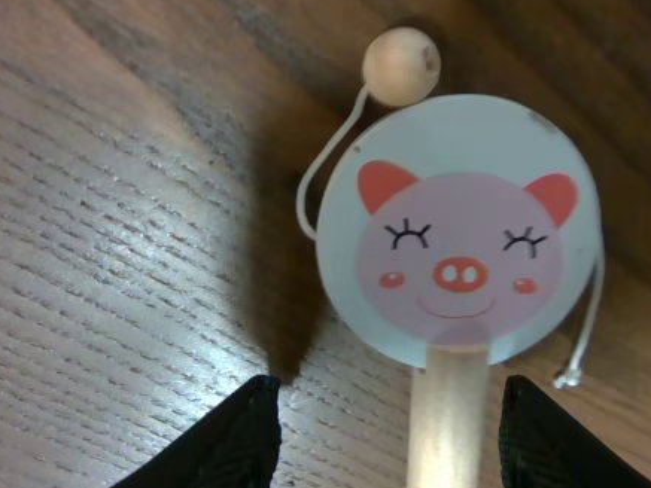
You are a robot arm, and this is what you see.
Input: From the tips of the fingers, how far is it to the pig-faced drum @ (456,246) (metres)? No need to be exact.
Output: 0.04
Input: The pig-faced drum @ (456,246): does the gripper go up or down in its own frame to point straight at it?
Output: up
